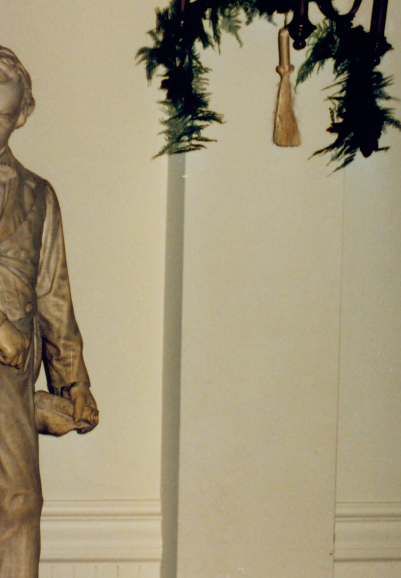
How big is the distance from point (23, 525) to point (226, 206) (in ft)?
2.76

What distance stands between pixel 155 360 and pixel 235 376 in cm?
25

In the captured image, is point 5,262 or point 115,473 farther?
point 115,473

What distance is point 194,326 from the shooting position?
245cm

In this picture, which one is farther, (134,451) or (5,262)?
(134,451)

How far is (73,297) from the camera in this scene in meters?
2.58

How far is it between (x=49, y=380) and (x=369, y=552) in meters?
0.95

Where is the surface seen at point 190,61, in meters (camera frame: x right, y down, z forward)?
(-0.02, -0.53, 2.45)

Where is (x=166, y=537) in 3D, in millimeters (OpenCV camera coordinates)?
(-82, 598, 2571)

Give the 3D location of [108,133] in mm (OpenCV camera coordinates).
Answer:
(-225, -379, 2582)

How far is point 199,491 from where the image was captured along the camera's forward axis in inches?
97.0

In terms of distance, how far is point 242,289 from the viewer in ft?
8.10

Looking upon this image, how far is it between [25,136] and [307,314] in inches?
31.3

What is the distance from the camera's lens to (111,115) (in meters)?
2.58

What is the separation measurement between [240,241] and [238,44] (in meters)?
0.45

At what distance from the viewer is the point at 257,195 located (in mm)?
2471

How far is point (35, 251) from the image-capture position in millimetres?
2273

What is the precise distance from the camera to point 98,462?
2604 millimetres

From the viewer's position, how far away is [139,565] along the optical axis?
2.61 meters

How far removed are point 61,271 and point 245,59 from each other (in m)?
0.65
